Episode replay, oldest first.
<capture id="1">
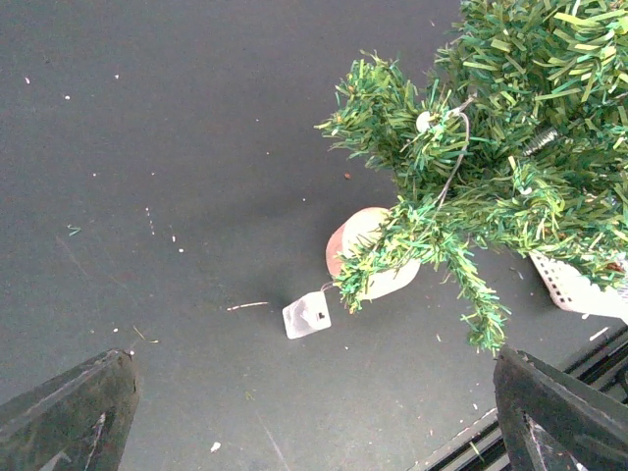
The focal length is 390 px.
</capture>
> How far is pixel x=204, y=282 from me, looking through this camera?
39.2 cm
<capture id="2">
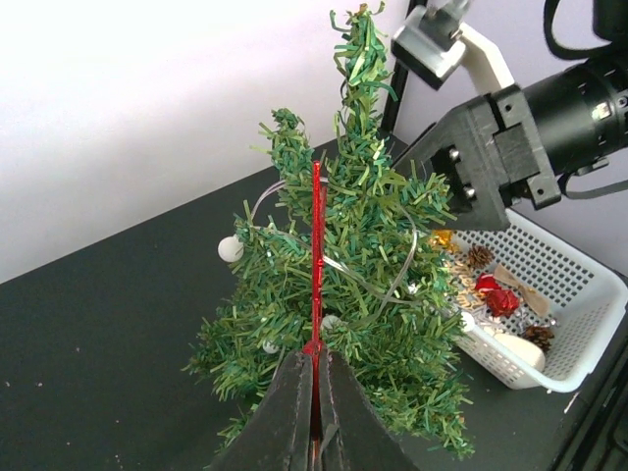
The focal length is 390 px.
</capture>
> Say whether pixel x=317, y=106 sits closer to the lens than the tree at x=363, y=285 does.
no
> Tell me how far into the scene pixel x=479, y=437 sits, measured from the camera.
51.1 cm
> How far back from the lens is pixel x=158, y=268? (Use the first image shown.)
38.2 cm
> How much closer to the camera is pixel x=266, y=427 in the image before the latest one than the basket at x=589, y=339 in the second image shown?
15.9 cm
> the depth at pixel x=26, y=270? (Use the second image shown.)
62.5 cm
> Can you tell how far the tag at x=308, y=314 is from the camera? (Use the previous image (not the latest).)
34.3 cm
